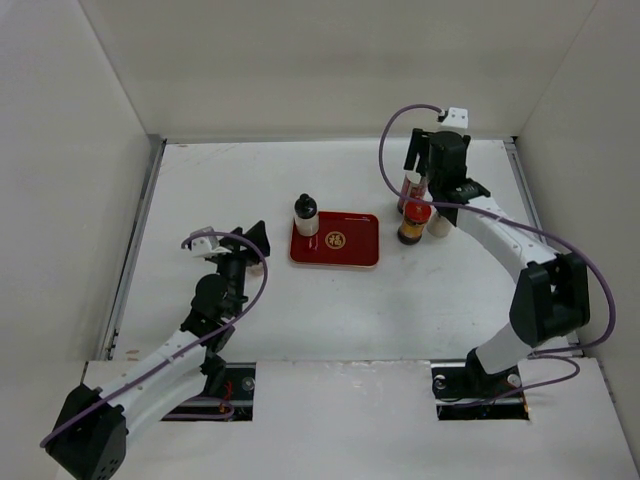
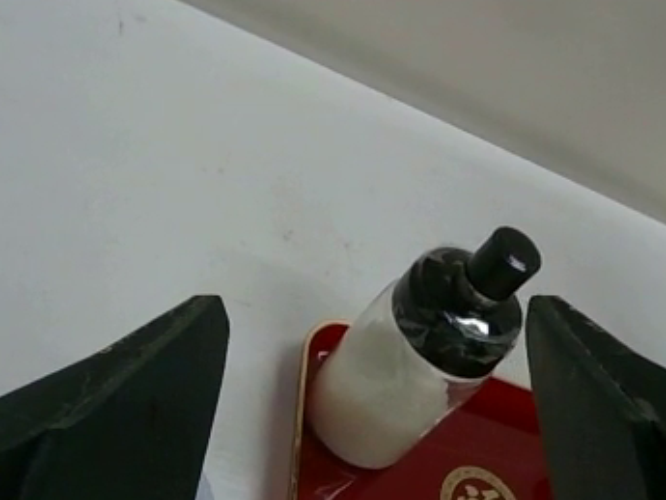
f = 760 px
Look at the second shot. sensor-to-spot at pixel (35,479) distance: 79 mm
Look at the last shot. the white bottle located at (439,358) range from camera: 321 mm
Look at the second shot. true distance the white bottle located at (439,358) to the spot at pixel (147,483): 223 mm
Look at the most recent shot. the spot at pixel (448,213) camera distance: 576 mm
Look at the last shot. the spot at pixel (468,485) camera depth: 410 mm
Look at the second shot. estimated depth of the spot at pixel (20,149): 412 mm
